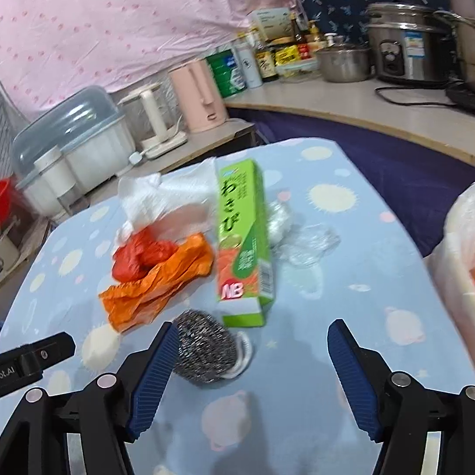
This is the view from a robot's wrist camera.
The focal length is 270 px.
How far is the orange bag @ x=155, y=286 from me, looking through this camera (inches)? Close to 10.7 in.
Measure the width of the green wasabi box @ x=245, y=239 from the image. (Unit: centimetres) Approximately 4.8 cm.
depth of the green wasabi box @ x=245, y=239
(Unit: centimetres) 24.5 cm, roughly.
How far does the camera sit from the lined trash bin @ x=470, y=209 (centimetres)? Depth: 23.3 cm.
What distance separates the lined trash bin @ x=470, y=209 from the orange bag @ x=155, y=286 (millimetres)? The distance is about 364 mm.
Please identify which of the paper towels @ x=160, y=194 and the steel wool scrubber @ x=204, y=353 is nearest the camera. Going with the steel wool scrubber.
